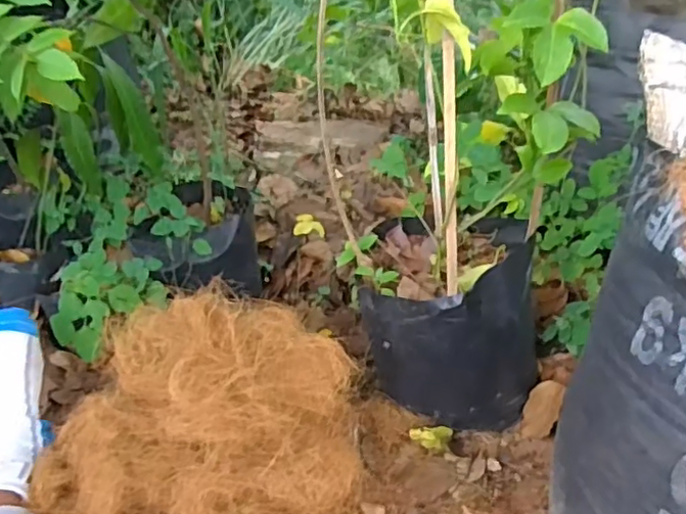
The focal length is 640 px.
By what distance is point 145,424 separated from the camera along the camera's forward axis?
0.738 m

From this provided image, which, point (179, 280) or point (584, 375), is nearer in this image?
point (584, 375)

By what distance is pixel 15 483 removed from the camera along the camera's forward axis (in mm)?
735

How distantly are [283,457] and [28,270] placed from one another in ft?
1.999

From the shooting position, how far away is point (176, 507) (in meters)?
0.656

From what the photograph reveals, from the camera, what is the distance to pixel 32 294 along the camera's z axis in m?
1.037

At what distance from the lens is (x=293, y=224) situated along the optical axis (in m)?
1.178

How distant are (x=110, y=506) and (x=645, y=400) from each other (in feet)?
1.774

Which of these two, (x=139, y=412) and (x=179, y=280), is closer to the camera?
(x=139, y=412)

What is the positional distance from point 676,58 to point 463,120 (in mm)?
392

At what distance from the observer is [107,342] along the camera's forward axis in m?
0.800

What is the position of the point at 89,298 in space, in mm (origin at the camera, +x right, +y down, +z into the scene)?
(-360, 62, 903)

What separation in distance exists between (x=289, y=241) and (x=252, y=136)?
1.741 feet

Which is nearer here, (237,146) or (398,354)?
(398,354)

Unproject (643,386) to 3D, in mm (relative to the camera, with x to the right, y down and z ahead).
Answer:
(255, 112, 534)

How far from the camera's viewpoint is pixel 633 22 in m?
0.945

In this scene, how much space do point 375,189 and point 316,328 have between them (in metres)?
0.348

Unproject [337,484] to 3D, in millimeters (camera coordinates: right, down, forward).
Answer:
(-6, 257, 698)

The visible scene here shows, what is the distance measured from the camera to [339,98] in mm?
1794

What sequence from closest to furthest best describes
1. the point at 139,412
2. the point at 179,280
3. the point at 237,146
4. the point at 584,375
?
the point at 584,375 < the point at 139,412 < the point at 179,280 < the point at 237,146

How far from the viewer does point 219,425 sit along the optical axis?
0.671 metres

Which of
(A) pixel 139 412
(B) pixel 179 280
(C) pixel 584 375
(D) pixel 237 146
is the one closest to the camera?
(C) pixel 584 375

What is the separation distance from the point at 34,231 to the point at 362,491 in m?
0.728
